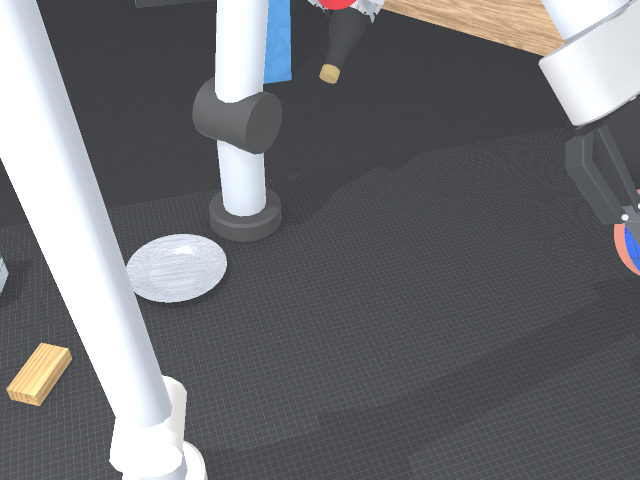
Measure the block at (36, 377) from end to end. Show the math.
Real size ≈ 7.5 cm
Opposite edges: (20, 401), (58, 346)
Size in the image = sqrt((58 - 20)^2 + (401 - 346)^2) = 67 px
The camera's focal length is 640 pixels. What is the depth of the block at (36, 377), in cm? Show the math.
Distance from the camera = focal length * real size / size in the image = 640 * 7.5 / 67 = 71.6 cm
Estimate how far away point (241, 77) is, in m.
0.828
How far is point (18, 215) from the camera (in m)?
2.001
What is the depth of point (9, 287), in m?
0.892
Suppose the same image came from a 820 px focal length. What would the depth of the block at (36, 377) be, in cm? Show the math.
Distance from the camera = focal length * real size / size in the image = 820 * 7.5 / 67 = 91.8 cm
